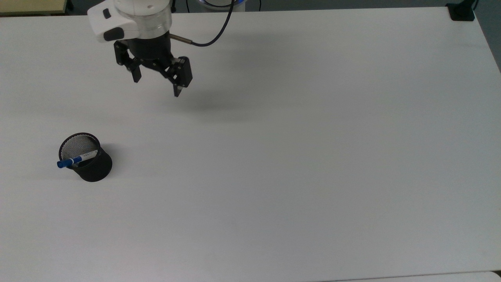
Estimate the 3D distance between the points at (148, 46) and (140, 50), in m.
0.019
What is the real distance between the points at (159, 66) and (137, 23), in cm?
11.9
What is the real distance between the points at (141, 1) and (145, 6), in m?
0.009
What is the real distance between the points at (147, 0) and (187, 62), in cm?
15.5
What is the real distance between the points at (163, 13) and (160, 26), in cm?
2.3
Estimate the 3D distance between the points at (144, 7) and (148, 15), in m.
0.014
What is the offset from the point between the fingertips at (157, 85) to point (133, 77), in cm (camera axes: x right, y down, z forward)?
-4.7, -1.5, -1.4
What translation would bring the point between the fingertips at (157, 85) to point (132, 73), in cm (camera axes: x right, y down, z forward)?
-4.5, -2.1, -2.5
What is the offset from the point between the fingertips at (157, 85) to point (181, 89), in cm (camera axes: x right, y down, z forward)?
5.3, 1.2, -2.3
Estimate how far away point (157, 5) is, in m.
0.532
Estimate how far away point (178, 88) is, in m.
0.710
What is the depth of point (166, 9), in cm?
55.2
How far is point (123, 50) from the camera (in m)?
0.662
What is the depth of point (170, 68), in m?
0.687
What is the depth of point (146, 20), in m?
0.542
